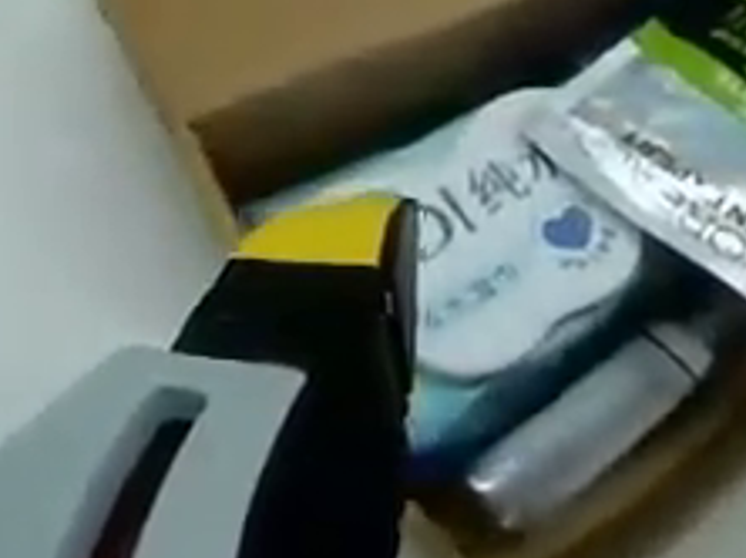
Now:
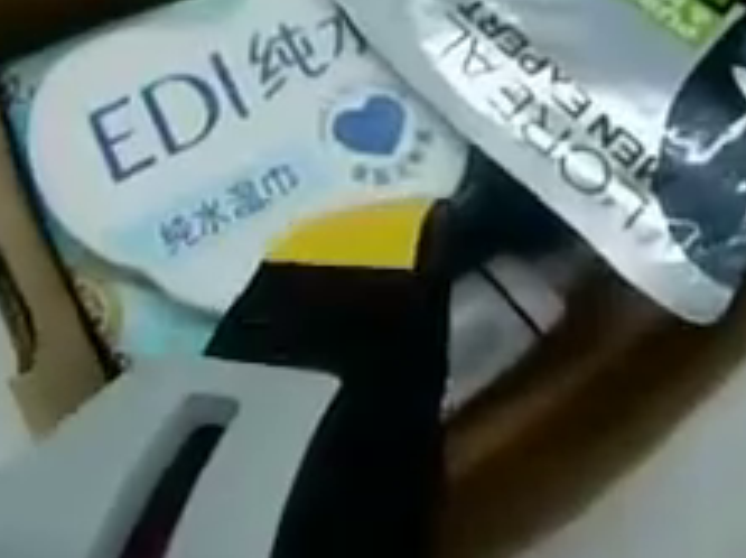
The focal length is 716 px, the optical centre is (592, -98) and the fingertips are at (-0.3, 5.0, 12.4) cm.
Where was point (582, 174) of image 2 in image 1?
[726, 247]
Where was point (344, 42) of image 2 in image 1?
[540, 170]
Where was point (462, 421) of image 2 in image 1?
[632, 457]
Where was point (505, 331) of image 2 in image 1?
[668, 380]
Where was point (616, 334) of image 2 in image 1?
out of view
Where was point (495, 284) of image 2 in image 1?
[658, 343]
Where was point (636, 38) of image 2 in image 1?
out of view
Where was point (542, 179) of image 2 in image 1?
[700, 253]
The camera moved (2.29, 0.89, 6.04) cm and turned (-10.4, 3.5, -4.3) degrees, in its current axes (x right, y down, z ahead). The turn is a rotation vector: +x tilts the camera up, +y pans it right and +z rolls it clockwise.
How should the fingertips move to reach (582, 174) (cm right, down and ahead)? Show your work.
Same point in image 1: (726, 247)
Lens distortion: too large to triangulate
Estimated depth ≈ 14.7 cm
Right of the camera ≈ -0.2 cm
Down from the camera ≈ 5.9 cm
Offset = (right, down, depth) - fingertips = (-0.2, 5.9, 14.7) - (-0.3, 5.0, 12.4) = (0.1, 0.9, 2.3) cm
If I closed now, would that point be between the fingertips? no
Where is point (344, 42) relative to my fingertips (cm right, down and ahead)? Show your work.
Same point in image 1: (540, 170)
Lens distortion: large, but it has little effect on this depth
With the camera's turn undone = (540, 170) rotated by (10.4, -3.5, 4.3) degrees = (485, 25)
Shift in x = 485 - 344 = 141 px
Pixels from centre = 485 - 592 = -107 px
Depth = (focal length * move right - pixels from centre * move ahead) / shift = (716 * 2.29 - (-107) * 6.04) / 141 = (1639.64 - (-646.28)) / 141 = 2285.92 / 141 = 16.2 cm
Right of the camera ≈ -5.9 cm
Down from the camera ≈ 3.4 cm
Offset = (right, down, depth) - fingertips = (-5.9, 3.4, 16.2) - (-0.3, 5.0, 12.4) = (-5.6, -1.6, 3.8) cm
If I closed now, would that point be between the fingertips? no
